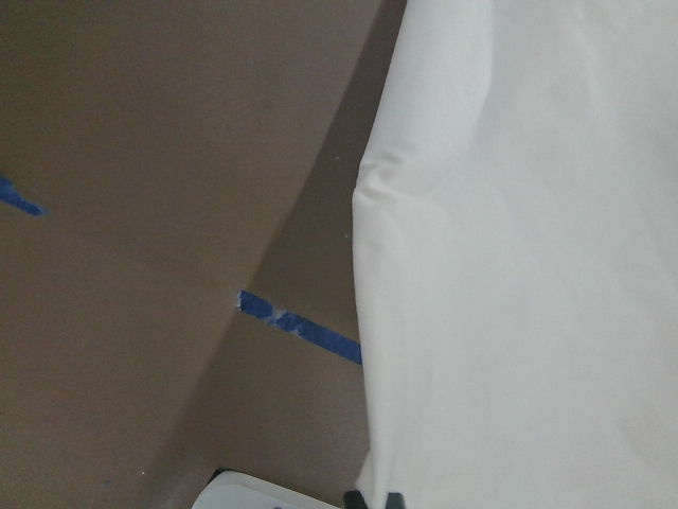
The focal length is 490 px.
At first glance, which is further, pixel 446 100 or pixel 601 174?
pixel 601 174

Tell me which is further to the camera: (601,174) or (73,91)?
(601,174)

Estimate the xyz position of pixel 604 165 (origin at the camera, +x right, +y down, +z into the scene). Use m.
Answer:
(0.144, -0.050, 0.267)

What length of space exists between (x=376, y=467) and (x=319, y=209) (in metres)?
0.132

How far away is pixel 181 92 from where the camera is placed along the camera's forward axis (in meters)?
0.236

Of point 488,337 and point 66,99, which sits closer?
point 66,99

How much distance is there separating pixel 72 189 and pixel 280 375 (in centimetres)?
13.5

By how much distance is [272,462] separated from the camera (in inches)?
10.13

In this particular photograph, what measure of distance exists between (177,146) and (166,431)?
14.1 cm

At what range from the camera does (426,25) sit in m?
0.245

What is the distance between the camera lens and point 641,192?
273mm

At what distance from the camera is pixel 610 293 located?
27.6 cm

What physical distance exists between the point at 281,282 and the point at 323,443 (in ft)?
0.291

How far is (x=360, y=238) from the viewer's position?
0.806 ft

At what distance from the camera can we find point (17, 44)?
0.225 meters

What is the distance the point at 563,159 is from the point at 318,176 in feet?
0.430

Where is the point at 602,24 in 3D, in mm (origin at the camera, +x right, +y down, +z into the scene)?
(140, -123, 260)

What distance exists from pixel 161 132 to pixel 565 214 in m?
0.212

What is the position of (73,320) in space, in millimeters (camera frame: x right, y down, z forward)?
(-128, 31, 237)

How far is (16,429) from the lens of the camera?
9.37 inches

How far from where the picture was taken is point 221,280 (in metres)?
0.246
